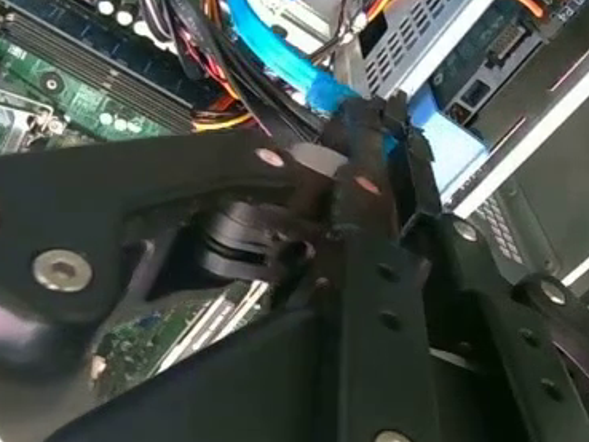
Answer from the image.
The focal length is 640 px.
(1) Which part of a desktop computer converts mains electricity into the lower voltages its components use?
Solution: The power supply unit
(2) How far apart are the spot located at (x=505, y=43) and the surface at (x=118, y=272) in real space, point to point? Reply in plain English.
Solution: The segment joining the spot located at (x=505, y=43) and the surface at (x=118, y=272) has a length of 135 millimetres.
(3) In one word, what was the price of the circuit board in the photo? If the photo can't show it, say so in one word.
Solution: Unknown
(4) Order the surface at (x=297, y=375) and the spot located at (x=505, y=43) by distance to the camera: which is closest? Reply in plain English.
Solution: Checking the surface at (x=297, y=375) against the spot located at (x=505, y=43), the one with less depth is the surface at (x=297, y=375).
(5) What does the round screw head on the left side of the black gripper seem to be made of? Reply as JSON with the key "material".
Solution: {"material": "metal"}
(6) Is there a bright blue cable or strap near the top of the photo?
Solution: Yes, there is
(7) dist the surface at (x=131, y=39) to the surface at (x=39, y=152)? Reply in plain English.
Solution: From the surface at (x=131, y=39) to the surface at (x=39, y=152) it is 231 millimetres.
(8) Determine whether the surface at (x=118, y=272) is positioned at a distance of less than 40 millimetres from the camera. True or false?
Solution: false
